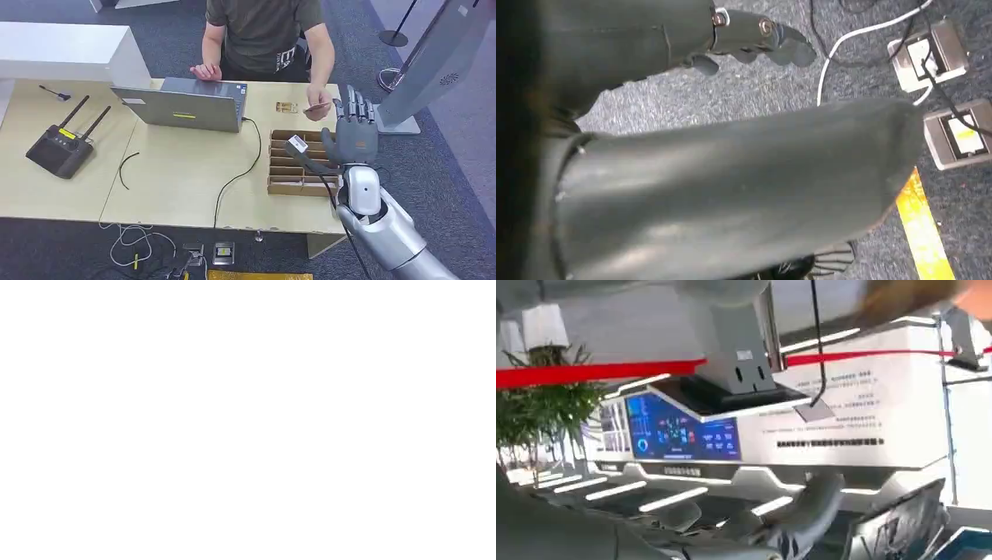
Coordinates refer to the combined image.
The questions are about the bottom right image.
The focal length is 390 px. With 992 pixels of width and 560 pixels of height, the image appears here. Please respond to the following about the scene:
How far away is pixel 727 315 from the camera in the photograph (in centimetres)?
126.5

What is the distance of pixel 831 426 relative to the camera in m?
5.479

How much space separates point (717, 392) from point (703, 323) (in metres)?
0.231

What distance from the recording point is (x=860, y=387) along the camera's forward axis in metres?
5.145

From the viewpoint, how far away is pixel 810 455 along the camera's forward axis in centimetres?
569.0

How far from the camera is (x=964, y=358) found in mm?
3022

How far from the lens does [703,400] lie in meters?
1.194

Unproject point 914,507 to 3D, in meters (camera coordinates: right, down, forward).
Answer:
(1.334, 0.691, 3.054)

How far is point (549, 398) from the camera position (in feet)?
8.847

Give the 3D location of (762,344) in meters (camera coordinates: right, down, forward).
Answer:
(0.061, -0.258, 1.350)

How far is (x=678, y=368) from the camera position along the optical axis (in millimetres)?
1407
